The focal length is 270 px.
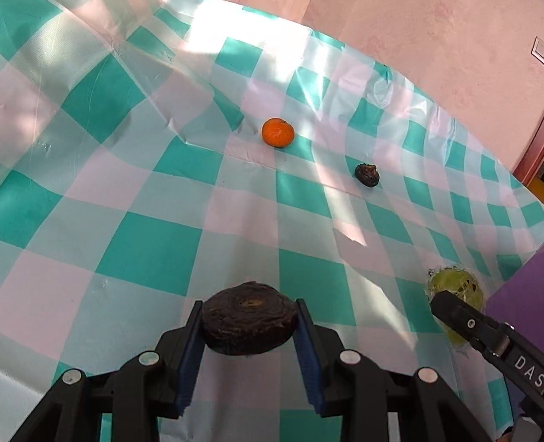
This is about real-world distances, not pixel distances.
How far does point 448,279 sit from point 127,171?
266mm

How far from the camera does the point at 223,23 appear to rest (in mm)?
309

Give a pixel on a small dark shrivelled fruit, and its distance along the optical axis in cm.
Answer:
(367,175), 33.7 cm

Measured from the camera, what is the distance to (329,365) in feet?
0.239

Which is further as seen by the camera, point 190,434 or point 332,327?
point 332,327

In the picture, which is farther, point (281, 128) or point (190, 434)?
point (281, 128)

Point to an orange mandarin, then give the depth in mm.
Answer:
(277,132), 312 mm

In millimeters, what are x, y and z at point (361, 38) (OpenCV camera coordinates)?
(343, -683, 783)

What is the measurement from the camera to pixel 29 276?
102 millimetres

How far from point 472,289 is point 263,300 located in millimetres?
153

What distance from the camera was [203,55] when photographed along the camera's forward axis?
30.3 cm

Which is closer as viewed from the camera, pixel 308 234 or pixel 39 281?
pixel 39 281

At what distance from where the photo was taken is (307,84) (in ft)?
1.191

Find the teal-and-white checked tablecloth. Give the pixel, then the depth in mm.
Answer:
(148, 257), 148 mm

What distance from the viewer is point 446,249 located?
310 mm

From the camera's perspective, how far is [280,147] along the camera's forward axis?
0.325m

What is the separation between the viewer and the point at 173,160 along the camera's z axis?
229 mm

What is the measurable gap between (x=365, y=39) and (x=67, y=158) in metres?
1.013

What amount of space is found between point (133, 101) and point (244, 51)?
21.9 centimetres

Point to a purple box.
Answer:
(529, 304)

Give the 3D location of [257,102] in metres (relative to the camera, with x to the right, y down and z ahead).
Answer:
(-0.018, -0.165, 0.343)
